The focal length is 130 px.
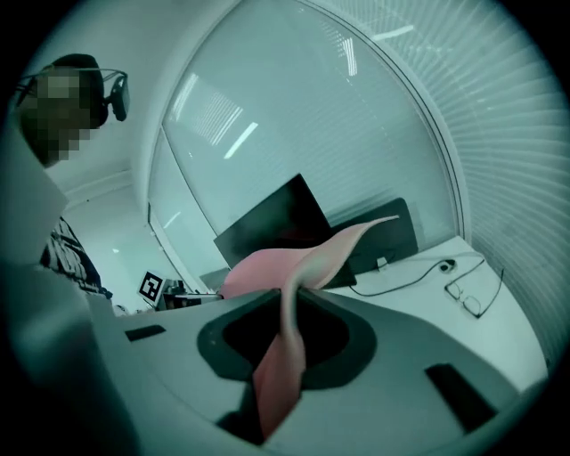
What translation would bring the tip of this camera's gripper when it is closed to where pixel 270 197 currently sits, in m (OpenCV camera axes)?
(-0.043, -0.138, 0.297)

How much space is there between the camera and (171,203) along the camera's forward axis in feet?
3.594

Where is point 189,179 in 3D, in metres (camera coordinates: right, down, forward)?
(-0.708, -0.332, 0.826)

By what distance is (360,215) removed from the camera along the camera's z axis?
0.433 m

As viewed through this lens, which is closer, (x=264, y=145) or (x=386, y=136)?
(x=386, y=136)

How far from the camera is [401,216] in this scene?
0.371 metres

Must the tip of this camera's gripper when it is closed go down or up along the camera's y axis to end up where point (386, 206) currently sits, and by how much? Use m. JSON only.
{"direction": "up", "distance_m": 0.115}

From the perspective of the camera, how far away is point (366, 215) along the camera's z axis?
0.423 metres

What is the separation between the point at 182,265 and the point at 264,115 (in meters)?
2.215

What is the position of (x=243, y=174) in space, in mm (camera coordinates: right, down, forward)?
(-211, -249, 618)

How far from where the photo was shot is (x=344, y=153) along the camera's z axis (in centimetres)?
41.5

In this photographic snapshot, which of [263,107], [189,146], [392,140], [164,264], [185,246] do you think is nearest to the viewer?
[392,140]

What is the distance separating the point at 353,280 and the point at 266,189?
0.499m

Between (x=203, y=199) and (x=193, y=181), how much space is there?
0.516 ft

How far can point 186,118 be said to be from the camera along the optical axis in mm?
624

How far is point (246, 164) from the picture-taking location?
58.9cm

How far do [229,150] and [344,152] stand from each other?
53.4cm

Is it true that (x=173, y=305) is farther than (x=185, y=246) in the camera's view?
No

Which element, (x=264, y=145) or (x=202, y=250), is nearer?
(x=264, y=145)

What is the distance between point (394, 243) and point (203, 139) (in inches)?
42.17

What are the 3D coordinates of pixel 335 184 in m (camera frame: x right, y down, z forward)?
(0.180, -0.150, 0.473)

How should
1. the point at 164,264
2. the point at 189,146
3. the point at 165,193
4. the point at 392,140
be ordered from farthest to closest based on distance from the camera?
the point at 164,264
the point at 165,193
the point at 189,146
the point at 392,140

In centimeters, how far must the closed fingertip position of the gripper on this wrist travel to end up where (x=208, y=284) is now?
161.7

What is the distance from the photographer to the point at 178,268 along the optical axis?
1886mm

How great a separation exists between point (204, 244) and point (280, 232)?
37.03 inches

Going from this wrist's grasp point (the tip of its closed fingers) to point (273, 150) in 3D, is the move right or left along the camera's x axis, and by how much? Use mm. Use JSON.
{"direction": "left", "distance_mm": 46}

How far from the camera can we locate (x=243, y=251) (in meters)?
0.576
